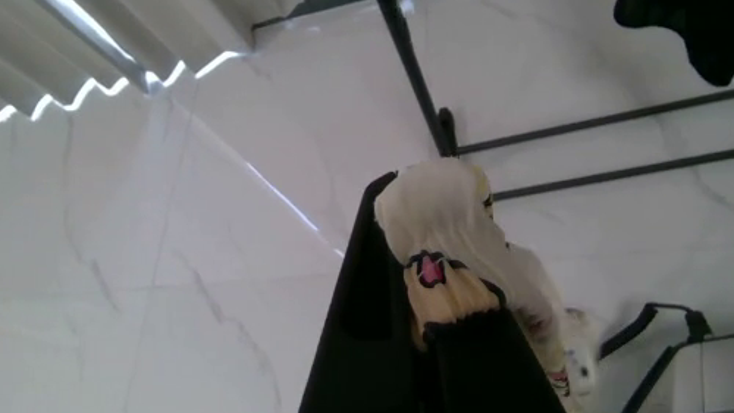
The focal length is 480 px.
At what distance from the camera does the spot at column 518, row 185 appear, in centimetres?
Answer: 110.3 cm
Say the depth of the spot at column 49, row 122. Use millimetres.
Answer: 1767 mm
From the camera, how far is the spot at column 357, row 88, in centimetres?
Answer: 138.3 cm
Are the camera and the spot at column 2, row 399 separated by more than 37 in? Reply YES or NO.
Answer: YES
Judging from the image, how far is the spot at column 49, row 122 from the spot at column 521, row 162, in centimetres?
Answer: 170.1 cm
